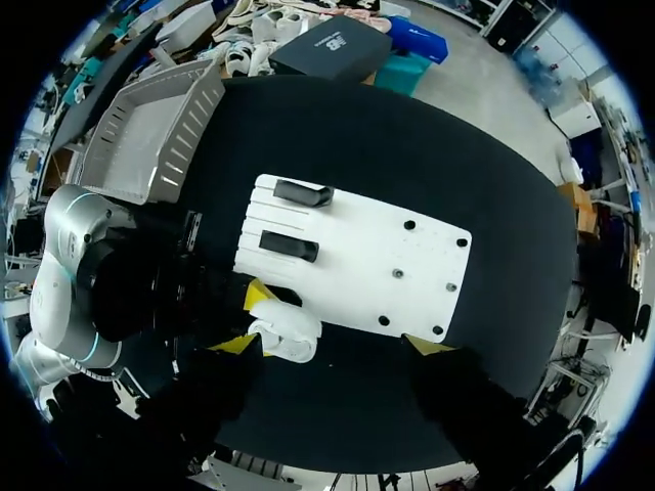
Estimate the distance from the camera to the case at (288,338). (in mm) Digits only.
135
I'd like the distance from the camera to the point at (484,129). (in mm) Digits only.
1008
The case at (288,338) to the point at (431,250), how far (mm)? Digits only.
205
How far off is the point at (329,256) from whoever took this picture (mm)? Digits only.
255
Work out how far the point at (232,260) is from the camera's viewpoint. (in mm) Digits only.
265
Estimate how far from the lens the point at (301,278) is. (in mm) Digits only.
257
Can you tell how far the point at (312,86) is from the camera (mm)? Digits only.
258
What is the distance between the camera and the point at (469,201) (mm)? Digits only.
261
